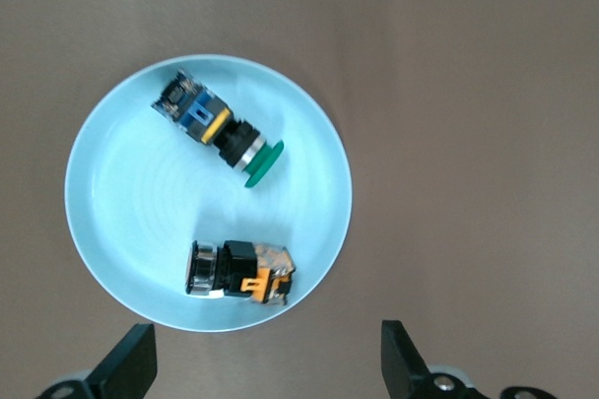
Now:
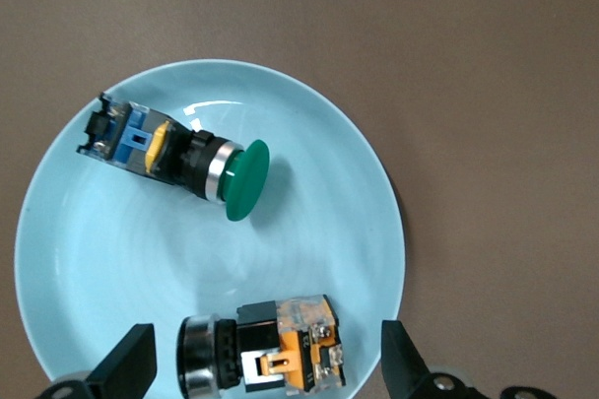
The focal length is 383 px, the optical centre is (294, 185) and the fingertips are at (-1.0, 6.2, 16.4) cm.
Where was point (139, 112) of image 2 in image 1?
[206, 94]
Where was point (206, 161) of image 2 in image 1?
[244, 147]
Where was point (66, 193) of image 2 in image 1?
[115, 121]
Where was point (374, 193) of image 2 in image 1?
[338, 195]
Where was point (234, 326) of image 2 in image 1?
[229, 255]
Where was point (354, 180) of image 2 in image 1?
[328, 182]
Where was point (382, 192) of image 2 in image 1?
[344, 196]
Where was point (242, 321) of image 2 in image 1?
[235, 253]
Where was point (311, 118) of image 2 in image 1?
[315, 132]
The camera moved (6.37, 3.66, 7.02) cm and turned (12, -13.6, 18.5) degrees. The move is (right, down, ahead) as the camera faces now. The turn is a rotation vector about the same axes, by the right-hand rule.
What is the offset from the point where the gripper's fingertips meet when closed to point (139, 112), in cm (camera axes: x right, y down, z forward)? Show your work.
Same point in image 1: (206, 94)
Lens distortion: small
Corrected for the turn = (206, 94) rotated by (-12, 13.6, -18.5) degrees = (288, 193)
Disparity in x = 288 − 139 = 149 px
Pixels from centre = 288 − 294 = -6 px
Depth = (focal length × move right − pixels from centre × move ahead) / disparity = (383 × 6.37 − (-6) × 7.02) / 149 = (2439.71 − (-42.12)) / 149 = 2481.83 / 149 = 16.7 cm
Right of the camera = (x − centre x) × depth / focal length = (139 − 294) × 16.7 / 383 = -6.8 cm
Down from the camera = (y − centre y) × depth / focal length = (112 − 185) × 16.7 / 383 = -3.2 cm
From the fingertips = (right, down, depth) − fingertips = (-6.8, -3.2, 16.7) − (-1.0, 6.2, 16.4) = (-5.8, -9.4, 0.3) cm
Would closing now pinch that exact spot? no
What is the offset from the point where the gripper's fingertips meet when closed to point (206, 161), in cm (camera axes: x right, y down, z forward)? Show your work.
Same point in image 1: (244, 147)
Lens distortion: small
Corrected for the turn = (244, 147) rotated by (-12, 13.6, -18.5) degrees = (338, 230)
Disparity in x = 338 − 206 = 132 px
Pixels from centre = 338 − 294 = 44 px
Depth = (focal length × move right − pixels from centre × move ahead) / disparity = (383 × 6.37 − 44 × 7.02) / 132 = (2439.71 − 308.88) / 132 = 2130.83 / 132 = 16.1 cm
Right of the camera = (x − centre x) × depth / focal length = (206 − 294) × 16.1 / 383 = -3.7 cm
Down from the camera = (y − centre y) × depth / focal length = (161 − 185) × 16.1 / 383 = -1.0 cm
From the fingertips = (right, down, depth) − fingertips = (-3.7, -1.0, 16.1) − (-1.0, 6.2, 16.4) = (-2.7, -7.2, -0.3) cm
Would closing now pinch that exact spot? no
